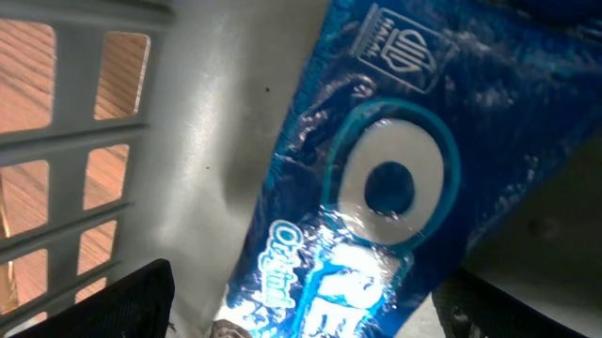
the spot at pixel [489, 225] depth from viewpoint	6 centimeters
measured depth of the spot at pixel [312, 164]	7 centimeters
the spot at pixel [417, 215] range from camera	6 centimeters
the spot at pixel [469, 316] to the spot at pixel [417, 215] dist	4 centimeters
